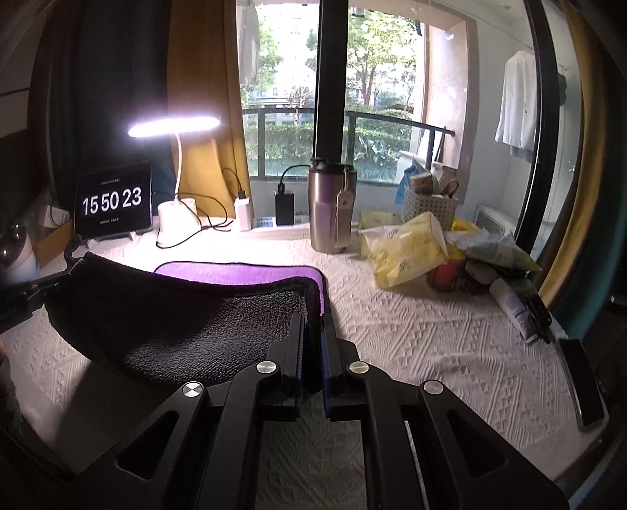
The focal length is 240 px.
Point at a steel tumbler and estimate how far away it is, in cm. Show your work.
Location: (331, 208)
Opposite edges: (329, 254), (332, 162)
Apparent size = √((332 − 329)² + (254 − 162)²) = 92 px
True size ≈ 16.5 cm
Distance from the camera = focal length × true size / apparent size = 240 × 16.5 / 92 = 43.0 cm
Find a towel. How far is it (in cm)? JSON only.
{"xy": [235, 271], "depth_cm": 38.2}
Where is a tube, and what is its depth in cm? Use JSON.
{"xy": [513, 310], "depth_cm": 26.0}
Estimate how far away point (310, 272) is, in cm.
38.1
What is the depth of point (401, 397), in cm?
6.6
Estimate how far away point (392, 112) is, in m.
2.12
